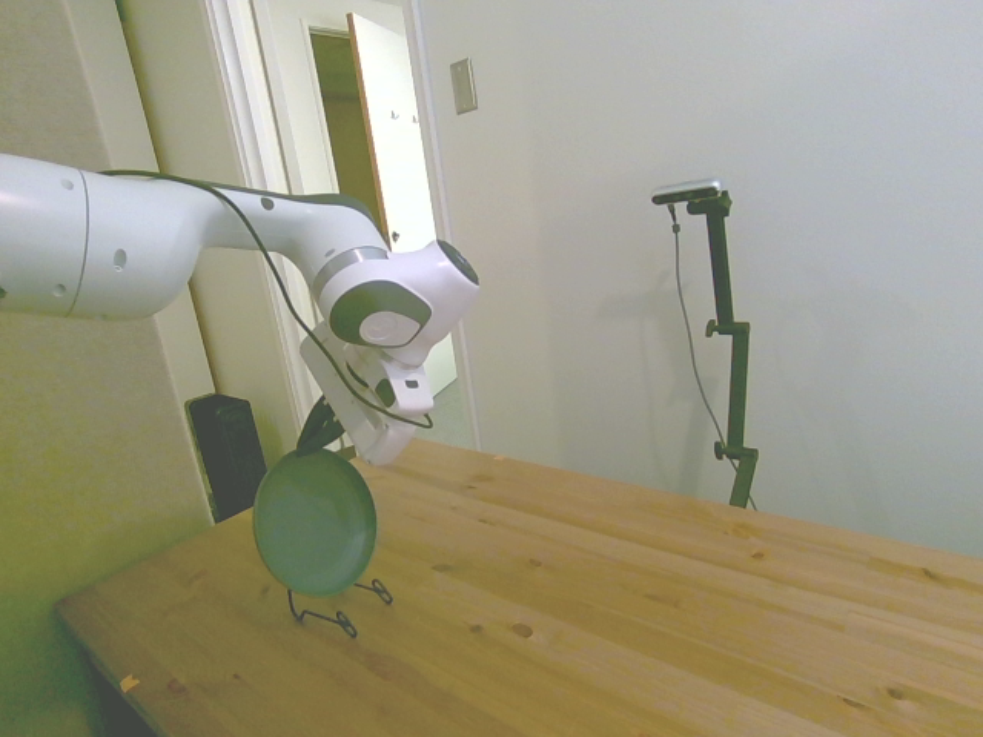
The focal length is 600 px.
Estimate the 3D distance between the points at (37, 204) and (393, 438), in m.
0.405
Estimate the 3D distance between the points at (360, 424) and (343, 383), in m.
0.058
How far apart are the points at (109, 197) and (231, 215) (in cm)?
14.5
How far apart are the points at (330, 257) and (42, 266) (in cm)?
25.1
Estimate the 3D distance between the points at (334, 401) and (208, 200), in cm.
29.9
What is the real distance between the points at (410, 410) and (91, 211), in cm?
36.9
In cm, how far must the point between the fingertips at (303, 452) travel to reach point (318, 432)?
5.3
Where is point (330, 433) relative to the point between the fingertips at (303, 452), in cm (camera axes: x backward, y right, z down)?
3.9, 4.7, -2.9
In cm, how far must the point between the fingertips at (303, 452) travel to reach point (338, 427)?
8.7
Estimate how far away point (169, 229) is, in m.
0.452
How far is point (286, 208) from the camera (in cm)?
61.0
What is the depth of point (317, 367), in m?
0.772
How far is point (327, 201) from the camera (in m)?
0.642
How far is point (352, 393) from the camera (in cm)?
73.7
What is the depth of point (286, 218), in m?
0.612
